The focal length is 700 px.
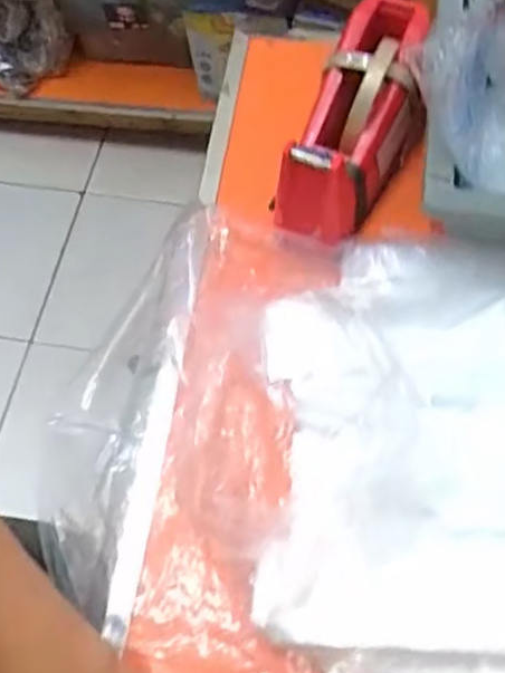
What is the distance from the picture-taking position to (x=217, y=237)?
0.528m

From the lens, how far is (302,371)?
20.03 inches

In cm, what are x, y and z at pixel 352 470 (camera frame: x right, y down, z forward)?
(6.7, 8.9, 47.1)

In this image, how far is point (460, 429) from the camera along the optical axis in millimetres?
472

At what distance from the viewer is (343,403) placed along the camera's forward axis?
49.1 cm

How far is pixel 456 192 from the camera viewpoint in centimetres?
48.4

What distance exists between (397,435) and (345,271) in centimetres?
13.7

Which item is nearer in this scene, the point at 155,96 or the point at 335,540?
the point at 335,540

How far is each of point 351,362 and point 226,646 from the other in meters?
0.202

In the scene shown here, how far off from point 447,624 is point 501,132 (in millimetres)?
341

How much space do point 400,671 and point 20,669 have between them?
0.700ft

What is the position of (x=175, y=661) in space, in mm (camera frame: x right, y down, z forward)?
(-47, 199, 443)

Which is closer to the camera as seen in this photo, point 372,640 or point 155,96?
point 372,640

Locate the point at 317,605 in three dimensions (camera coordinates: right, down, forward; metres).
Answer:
(0.040, 0.162, 0.432)

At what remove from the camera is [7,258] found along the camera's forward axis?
177.4 centimetres

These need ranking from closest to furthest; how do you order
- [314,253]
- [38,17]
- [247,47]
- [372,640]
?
1. [372,640]
2. [314,253]
3. [247,47]
4. [38,17]

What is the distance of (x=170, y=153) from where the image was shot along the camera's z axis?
1642 millimetres

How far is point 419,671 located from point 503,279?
26.4cm

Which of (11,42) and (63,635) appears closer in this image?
(63,635)

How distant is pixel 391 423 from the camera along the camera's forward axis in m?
0.476

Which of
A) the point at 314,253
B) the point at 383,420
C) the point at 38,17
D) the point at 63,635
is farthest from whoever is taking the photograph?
the point at 38,17

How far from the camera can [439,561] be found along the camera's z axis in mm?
440

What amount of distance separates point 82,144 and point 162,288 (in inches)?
48.72
